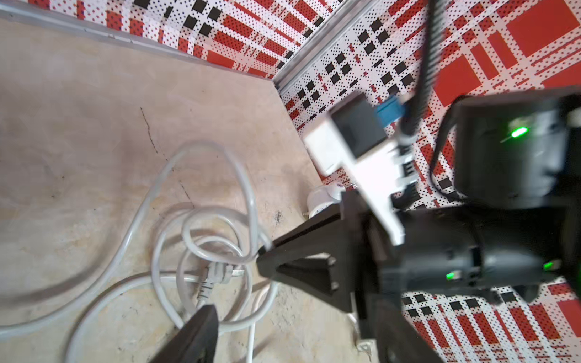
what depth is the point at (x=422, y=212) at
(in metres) 0.175 m or so.
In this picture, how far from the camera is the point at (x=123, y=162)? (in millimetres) The depth is 285 mm.
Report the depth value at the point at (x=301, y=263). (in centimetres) Approximately 19.9 cm.
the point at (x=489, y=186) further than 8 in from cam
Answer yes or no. No.
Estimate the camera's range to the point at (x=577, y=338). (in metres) Close to 0.436 m.
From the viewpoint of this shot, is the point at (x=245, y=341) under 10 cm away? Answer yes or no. No.
